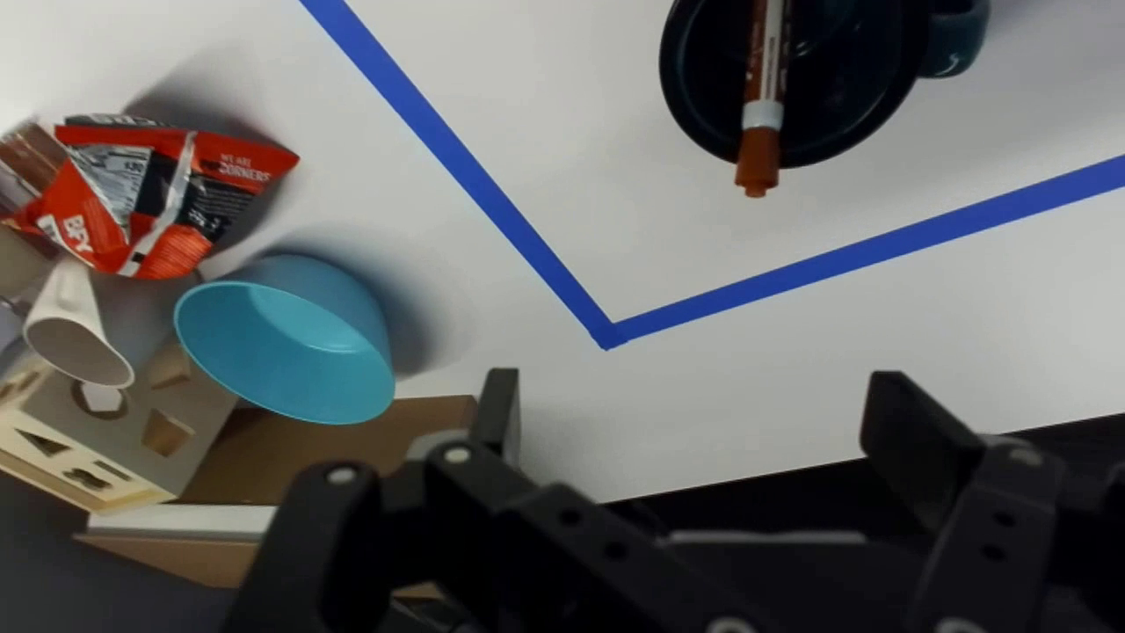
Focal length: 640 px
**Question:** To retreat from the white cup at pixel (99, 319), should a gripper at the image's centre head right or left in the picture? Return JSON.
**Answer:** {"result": "right"}

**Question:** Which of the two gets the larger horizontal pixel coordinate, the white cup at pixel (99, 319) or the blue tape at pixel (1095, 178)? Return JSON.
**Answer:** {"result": "the blue tape"}

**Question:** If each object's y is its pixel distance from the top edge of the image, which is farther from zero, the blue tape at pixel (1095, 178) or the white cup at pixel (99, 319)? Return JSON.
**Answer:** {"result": "the white cup"}

